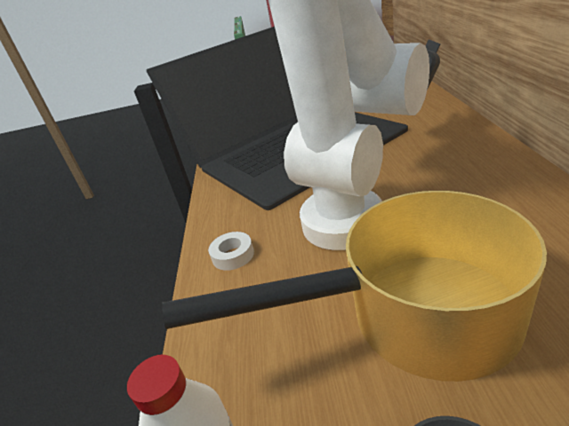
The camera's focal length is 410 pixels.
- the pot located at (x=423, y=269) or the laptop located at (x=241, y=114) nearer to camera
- The pot.
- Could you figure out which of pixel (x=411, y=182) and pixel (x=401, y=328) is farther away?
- Pixel (x=411, y=182).
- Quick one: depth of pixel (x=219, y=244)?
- Approx. 56.2 centimetres.
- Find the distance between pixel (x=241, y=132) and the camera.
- Approx. 84.3 centimetres.
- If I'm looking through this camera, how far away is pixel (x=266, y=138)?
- Approx. 85.1 centimetres.
